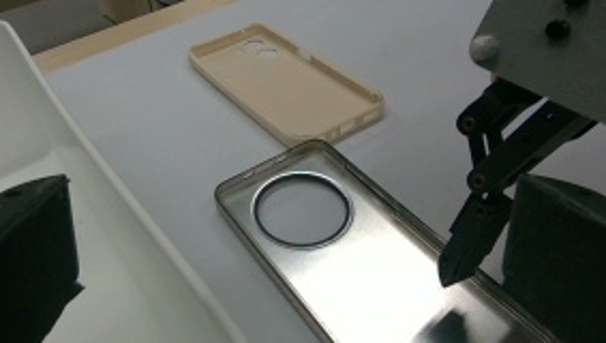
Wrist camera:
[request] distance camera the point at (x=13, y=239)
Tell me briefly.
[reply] Looks like 2.7 in.
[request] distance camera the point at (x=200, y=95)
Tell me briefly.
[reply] Looks like 14.0 in.
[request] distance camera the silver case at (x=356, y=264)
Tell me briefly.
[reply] Looks like 9.3 in.
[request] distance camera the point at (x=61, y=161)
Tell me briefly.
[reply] Looks like 11.4 in.
